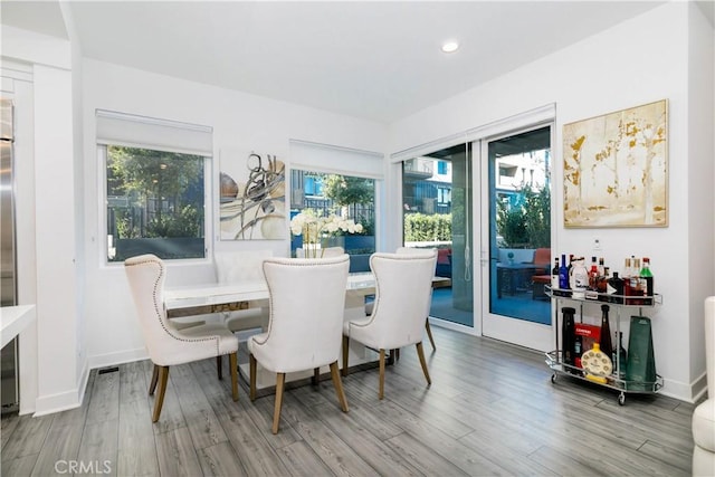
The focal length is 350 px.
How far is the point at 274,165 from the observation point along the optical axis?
3986 mm

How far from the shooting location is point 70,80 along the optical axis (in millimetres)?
2303

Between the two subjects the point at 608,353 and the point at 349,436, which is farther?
the point at 608,353

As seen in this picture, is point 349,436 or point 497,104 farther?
point 497,104

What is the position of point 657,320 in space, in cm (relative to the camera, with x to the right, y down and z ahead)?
(209, 57, 245)

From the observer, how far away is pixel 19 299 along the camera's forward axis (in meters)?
2.18

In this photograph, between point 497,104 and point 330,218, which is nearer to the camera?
point 330,218

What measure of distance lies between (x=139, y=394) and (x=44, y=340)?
691 mm

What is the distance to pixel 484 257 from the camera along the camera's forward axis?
3.80 meters

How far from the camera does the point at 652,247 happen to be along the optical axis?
245 cm

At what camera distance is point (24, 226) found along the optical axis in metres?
2.20

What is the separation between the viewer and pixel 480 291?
3.83 metres

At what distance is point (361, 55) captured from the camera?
3.05 metres

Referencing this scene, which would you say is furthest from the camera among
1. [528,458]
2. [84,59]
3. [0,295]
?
[84,59]

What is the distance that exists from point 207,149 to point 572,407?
3803 millimetres

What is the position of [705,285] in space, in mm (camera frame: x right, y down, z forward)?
(2491, 336, 2510)

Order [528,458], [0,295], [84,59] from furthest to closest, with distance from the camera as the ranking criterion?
[84,59], [0,295], [528,458]

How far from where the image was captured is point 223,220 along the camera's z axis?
368cm

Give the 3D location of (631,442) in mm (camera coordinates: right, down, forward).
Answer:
(1445, 1077, 1848)

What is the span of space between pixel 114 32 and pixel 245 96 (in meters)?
1.31

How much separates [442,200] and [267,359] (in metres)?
2.99

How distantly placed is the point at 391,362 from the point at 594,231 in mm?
1965

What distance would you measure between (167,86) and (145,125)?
443 millimetres
